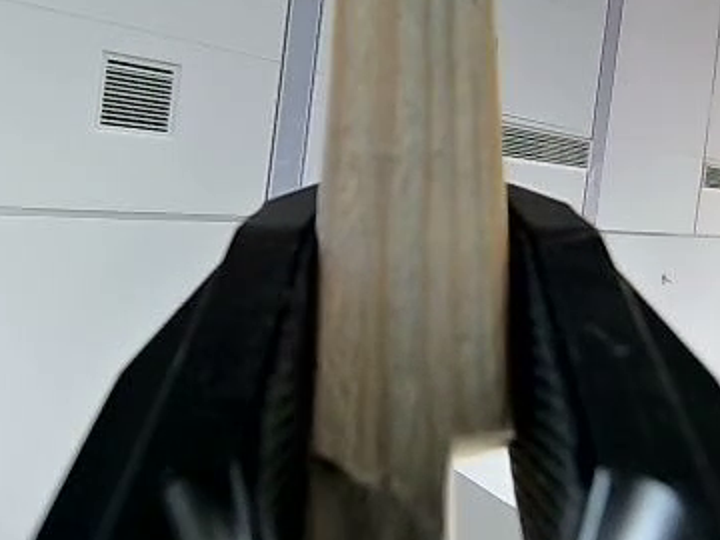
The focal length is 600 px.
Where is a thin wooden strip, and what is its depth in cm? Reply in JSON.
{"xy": [411, 381], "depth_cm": 6.7}
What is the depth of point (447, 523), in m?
0.07
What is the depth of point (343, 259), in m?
0.07
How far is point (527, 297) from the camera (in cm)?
6.8
